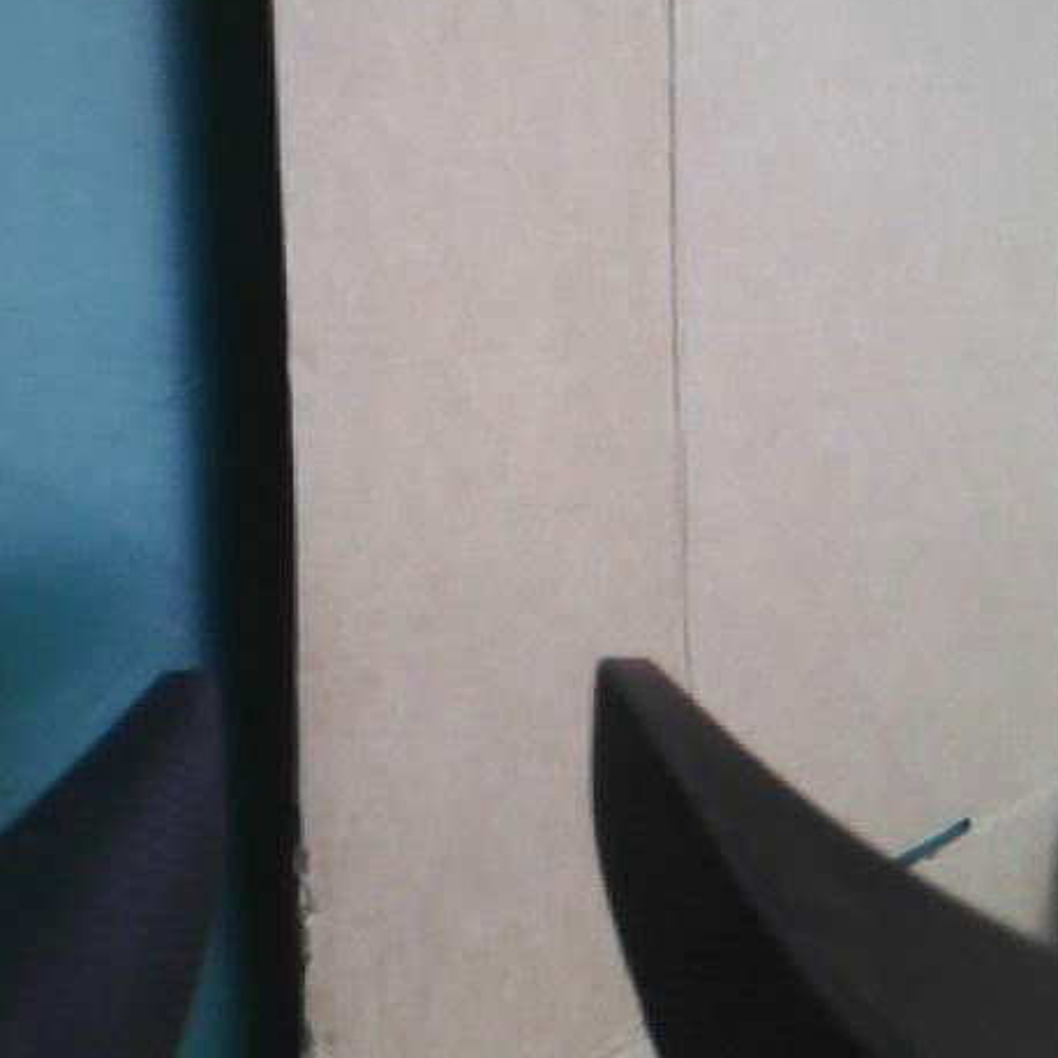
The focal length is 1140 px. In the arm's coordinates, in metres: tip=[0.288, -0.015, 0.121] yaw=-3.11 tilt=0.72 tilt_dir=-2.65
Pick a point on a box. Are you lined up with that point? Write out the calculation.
Box: at (477, 414)
Going straight down, the gripper lands at: (210, 669)
Error right in the picture ≈ 0.047 m
Error up in the picture ≈ 0.033 m
Picture right, in the arm's axes = (cos(yaw), sin(yaw)) = (cos(-3.11), sin(-3.11)) = (-1.000, -0.032)
Picture up, in the arm's axes = (-sin(yaw), cos(yaw)) = (0.032, -1.000)
Move = error right × picture right + error up × picture up = 0.047 × (-1.000, -0.032) + 0.033 × (0.032, -1.000) = (-0.046, -0.035) m
Goal = tip + move = (0.288, -0.015) + (-0.046, -0.035) = (0.242, -0.050) m
Length of the move = √((-0.046)² + (-0.035)²) = 0.058 m
Lined up (within 0.02 m)? 0.058 ≥ 0.02, so no
